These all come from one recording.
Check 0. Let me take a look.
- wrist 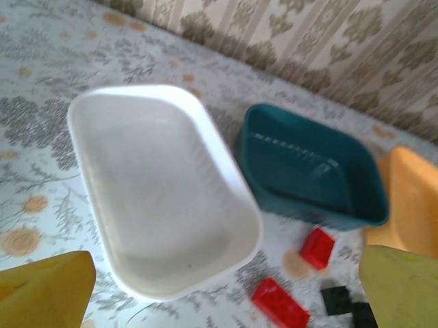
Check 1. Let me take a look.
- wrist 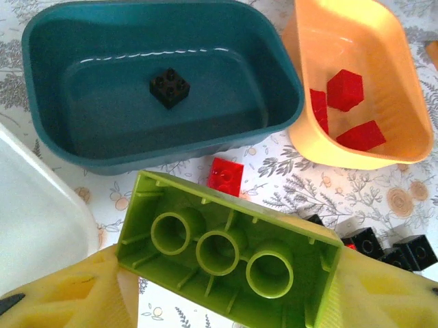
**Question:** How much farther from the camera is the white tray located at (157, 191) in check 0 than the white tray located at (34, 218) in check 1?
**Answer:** 4.2 inches

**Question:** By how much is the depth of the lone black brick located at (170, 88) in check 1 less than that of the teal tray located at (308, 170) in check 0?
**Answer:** 7.0 inches

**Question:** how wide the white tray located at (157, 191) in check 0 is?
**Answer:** ~6.4 inches

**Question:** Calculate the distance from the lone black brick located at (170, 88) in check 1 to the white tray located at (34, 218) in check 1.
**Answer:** ~7.0 inches

